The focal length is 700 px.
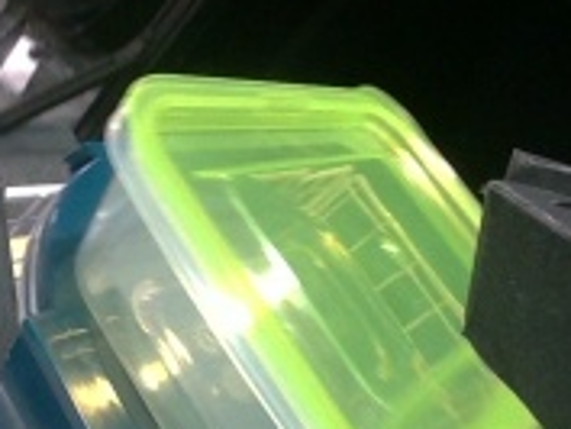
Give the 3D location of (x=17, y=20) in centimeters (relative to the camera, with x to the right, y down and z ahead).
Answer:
(-77.7, -56.2, 195.7)

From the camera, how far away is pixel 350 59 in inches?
57.71

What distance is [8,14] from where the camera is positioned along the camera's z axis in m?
1.94

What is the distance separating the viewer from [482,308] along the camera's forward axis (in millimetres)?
120

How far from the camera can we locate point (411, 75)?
141.2 cm

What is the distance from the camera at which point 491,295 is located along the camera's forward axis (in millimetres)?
115

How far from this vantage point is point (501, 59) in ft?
4.38

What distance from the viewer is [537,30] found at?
4.271 feet

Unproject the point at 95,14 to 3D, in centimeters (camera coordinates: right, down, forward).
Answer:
(-52.2, -54.5, 187.1)

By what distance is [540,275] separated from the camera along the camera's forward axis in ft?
0.33

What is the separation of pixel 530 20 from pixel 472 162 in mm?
265

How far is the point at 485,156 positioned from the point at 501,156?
0.094ft

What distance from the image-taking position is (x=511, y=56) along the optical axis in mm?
1325

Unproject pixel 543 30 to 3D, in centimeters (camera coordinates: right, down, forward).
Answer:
(44.3, -32.0, 129.9)
